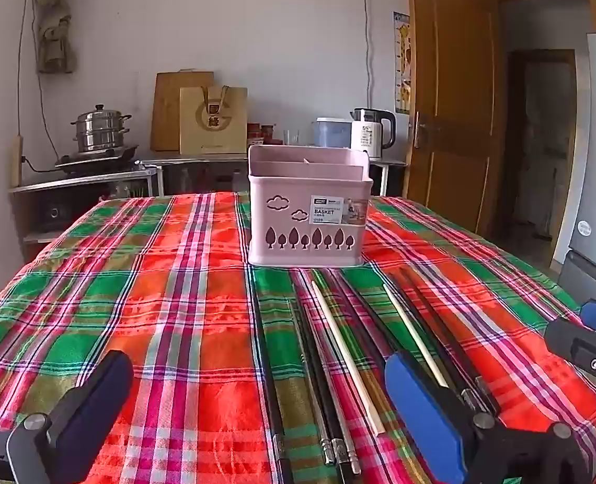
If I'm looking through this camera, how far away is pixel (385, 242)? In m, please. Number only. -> 0.48
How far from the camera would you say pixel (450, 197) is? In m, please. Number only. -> 1.63
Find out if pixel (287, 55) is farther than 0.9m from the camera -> Yes.
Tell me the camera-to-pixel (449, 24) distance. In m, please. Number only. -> 1.26
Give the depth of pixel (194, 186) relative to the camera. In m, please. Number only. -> 1.56
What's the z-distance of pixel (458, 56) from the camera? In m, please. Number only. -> 1.34
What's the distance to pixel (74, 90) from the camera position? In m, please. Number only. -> 1.30
